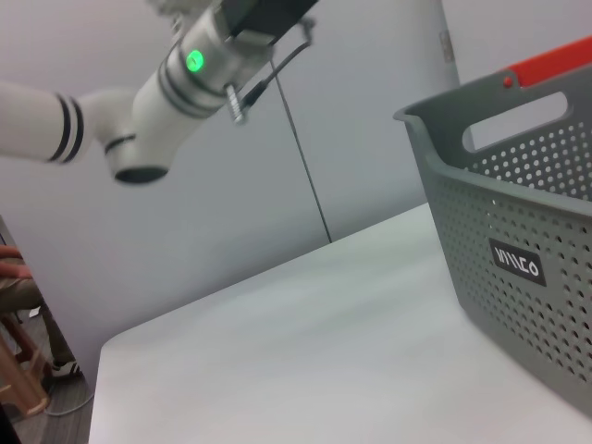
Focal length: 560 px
<question>Which of point (451,255) and point (547,314) is at the front, depth-wise?</question>
<answer>point (547,314)</answer>
<question>Which of point (400,295) and point (75,273) is at the front, depth-wise?</question>
<answer>point (400,295)</answer>
<question>Which of point (411,93) and point (30,353) is at the front, depth-wise?</question>
<answer>point (411,93)</answer>
<question>What distance is point (369,186) from the camera at, in centimetres? Roughly is fine.</question>
<answer>87 centimetres</answer>
<question>How far from point (400,295) is point (30,353), in centimetres? Roughly is fine.</question>
<answer>274 centimetres</answer>
<question>Quick check: how far is point (369,186) from point (547,314), in centimetres? Roughly is fine.</question>
<answer>53 centimetres</answer>
